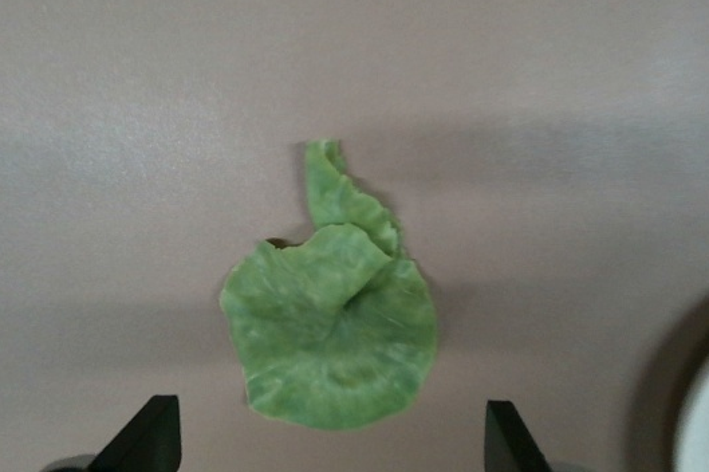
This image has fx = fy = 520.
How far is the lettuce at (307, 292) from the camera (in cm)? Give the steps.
Physical size ~ 9.7 cm
Edges: (227, 316), (412, 262)
Apparent size = sqrt((412 - 227)**2 + (316 - 262)**2) = 193 px
Depth = focal length * physical size / apparent size = 520 * 9.7 / 193 = 26.1 cm
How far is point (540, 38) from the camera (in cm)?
25.1
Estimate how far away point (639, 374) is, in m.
0.28
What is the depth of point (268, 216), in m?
0.26
